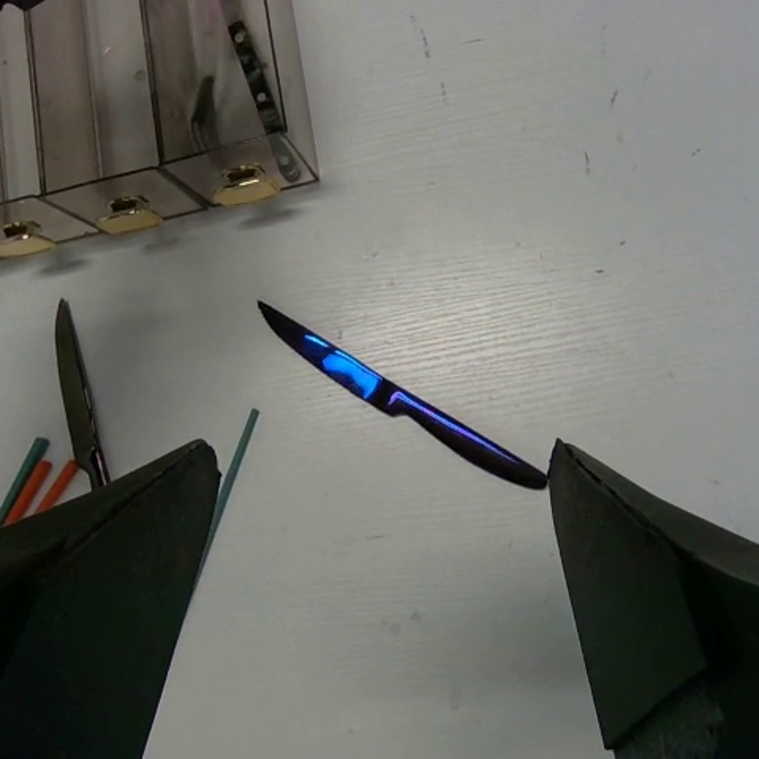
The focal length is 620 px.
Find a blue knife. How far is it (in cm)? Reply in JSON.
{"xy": [400, 404], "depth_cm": 38.5}
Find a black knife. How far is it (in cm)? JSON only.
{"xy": [76, 396], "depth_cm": 42.4}
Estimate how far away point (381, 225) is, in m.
0.399
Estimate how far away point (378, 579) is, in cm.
37.8
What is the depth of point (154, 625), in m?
0.113
